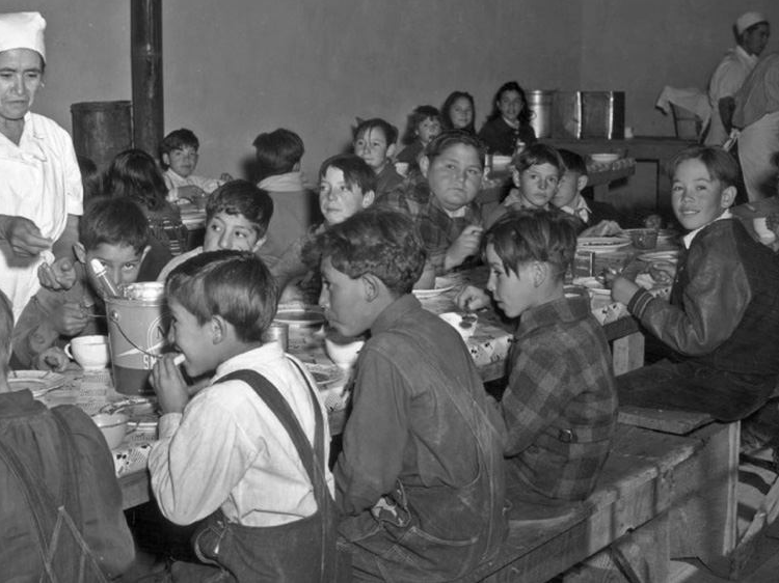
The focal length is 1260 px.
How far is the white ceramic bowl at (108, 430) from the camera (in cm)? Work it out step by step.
Edges: (112, 413), (112, 450)
Actual size ~ 8.1 cm
Size in the image = 450 - 413 = 37 px
Depth = focal length * actual size / size in the image = 1260 * 8.1 / 37 = 275.8 cm
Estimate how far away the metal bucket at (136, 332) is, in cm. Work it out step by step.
Edges: (134, 283), (141, 396)
Actual size ~ 28.4 cm
Size in the image = sqrt((141 - 134)**2 + (396 - 283)**2) = 113 px
Depth = focal length * actual size / size in the image = 1260 * 28.4 / 113 = 316.7 cm
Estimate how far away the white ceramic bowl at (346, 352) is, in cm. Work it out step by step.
Edges: (323, 343), (364, 343)
Actual size ~ 11.4 cm
Size in the image = 364 - 323 = 41 px
Depth = focal length * actual size / size in the image = 1260 * 11.4 / 41 = 350.3 cm
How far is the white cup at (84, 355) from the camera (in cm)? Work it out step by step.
Edges: (65, 351), (108, 351)
Actual size ~ 12.3 cm
Size in the image = 108 - 65 = 43 px
Depth = focal length * actual size / size in the image = 1260 * 12.3 / 43 = 360.4 cm
